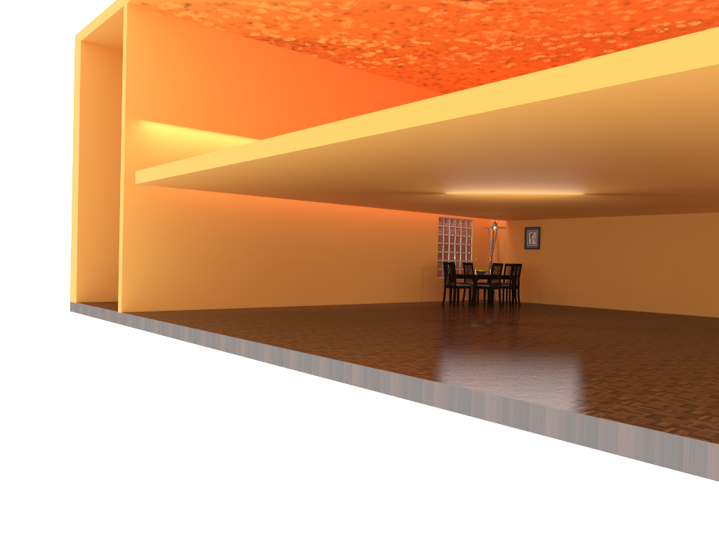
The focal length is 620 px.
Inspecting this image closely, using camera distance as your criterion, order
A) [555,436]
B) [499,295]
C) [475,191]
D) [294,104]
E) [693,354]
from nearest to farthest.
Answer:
[555,436] → [693,354] → [475,191] → [294,104] → [499,295]

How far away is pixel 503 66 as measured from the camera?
1072 cm

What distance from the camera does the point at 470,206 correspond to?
10.2 m

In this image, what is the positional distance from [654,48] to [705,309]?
339 inches

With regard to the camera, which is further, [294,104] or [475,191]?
[294,104]

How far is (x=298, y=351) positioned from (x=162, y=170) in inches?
135

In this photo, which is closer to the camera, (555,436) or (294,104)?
(555,436)

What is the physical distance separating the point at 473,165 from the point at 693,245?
21.1 feet

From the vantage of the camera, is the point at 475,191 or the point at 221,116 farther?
the point at 221,116

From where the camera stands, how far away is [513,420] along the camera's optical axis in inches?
143

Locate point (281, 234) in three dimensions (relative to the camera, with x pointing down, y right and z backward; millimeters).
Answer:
(-565, -1273, -10124)

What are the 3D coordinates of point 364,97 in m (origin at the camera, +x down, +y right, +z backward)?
(-3.09, 0.08, -11.20)

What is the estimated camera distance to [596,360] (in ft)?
17.1

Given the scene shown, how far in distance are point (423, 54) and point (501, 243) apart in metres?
4.81

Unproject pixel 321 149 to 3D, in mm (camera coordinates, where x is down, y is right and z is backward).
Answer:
(-1011, -321, -5229)

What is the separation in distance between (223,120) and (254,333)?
13.8 feet

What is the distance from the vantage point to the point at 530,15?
8519mm

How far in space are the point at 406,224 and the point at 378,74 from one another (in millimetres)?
2808

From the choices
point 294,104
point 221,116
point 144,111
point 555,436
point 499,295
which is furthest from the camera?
point 499,295

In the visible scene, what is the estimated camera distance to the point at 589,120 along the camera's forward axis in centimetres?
396

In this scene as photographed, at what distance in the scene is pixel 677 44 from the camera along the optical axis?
2950 millimetres

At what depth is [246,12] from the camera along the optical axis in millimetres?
8663

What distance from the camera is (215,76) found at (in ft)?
30.5
